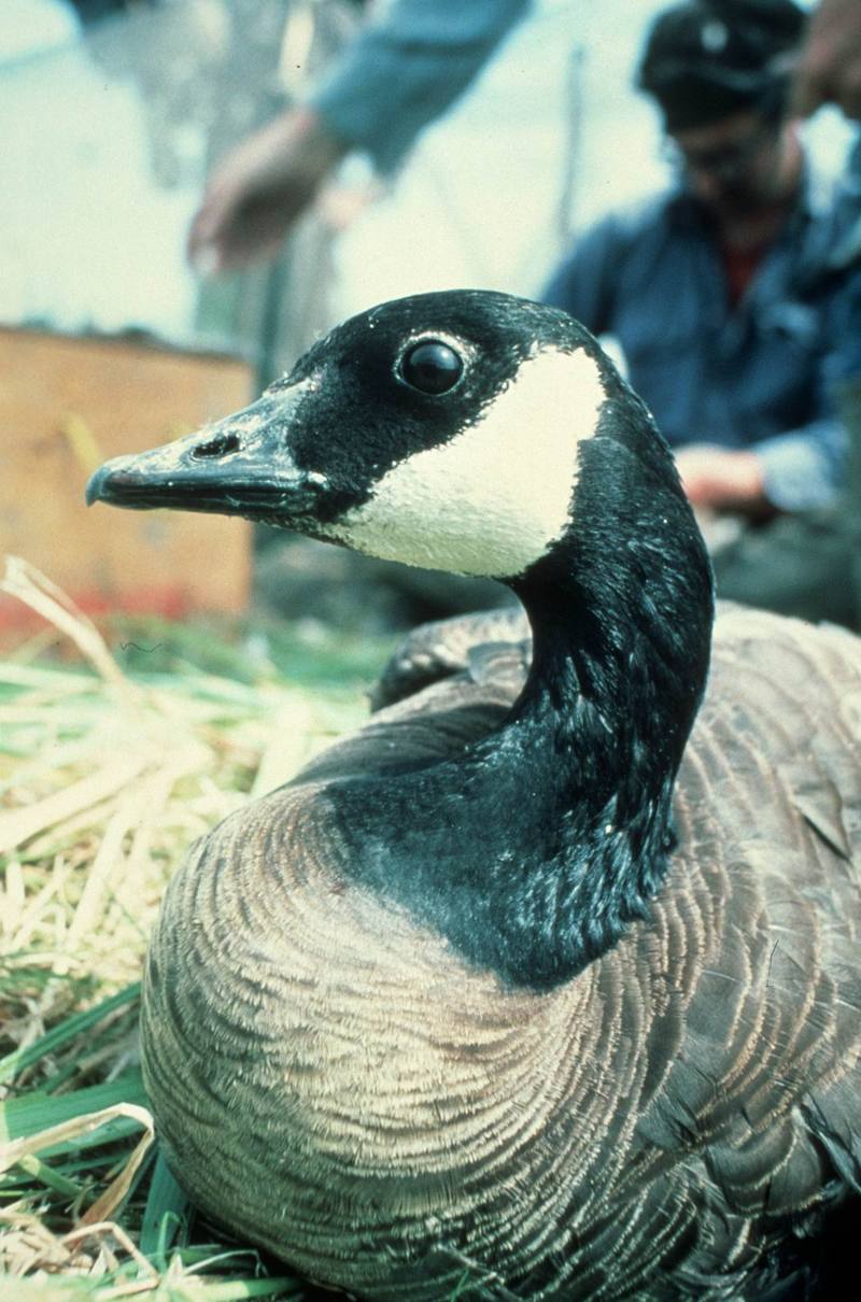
Question: Is it the case that pixel (x=348, y=384) lies farther from the camera than the eyeglasses at (x=720, y=154)? Answer yes or no.
Answer: No.

Question: What's the depth of pixel (x=269, y=1108) in this frame (inches)?
Answer: 33.0in.

Question: Which one is closer up, pixel (x=795, y=339) or pixel (x=423, y=1076)?
Answer: Pixel (x=423, y=1076).

